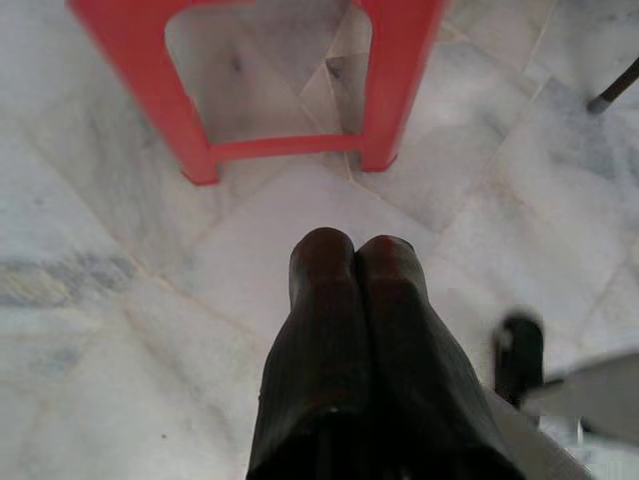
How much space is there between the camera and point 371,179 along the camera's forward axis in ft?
2.165

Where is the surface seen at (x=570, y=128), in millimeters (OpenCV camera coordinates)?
(417, -185, 680)

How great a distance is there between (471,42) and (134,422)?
2.696 feet

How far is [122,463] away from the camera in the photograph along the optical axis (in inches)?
24.28

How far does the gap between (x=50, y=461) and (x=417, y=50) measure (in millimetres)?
752

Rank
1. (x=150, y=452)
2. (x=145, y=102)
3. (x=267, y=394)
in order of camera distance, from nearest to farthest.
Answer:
1. (x=267, y=394)
2. (x=145, y=102)
3. (x=150, y=452)

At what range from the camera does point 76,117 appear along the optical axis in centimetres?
65.5

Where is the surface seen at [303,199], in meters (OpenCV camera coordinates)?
(-0.031, -0.062, 0.653)

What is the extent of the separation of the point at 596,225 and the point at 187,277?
67.2 centimetres

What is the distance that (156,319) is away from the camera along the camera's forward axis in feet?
2.076

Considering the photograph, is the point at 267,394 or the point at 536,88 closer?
the point at 267,394

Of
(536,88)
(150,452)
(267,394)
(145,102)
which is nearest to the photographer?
(267,394)

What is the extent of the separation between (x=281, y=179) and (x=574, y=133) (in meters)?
0.498

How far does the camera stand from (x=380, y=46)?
0.333 m

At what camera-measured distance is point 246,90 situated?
0.664 metres

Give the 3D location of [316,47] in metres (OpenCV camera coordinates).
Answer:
(-0.011, -0.315, 0.671)

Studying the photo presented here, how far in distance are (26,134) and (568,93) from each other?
2.943 ft

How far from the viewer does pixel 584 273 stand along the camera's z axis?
661 mm

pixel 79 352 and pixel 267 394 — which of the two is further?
pixel 79 352

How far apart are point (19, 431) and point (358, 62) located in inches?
30.91

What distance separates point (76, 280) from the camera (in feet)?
2.080

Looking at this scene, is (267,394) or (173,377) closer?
(267,394)

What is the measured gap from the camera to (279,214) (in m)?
0.649
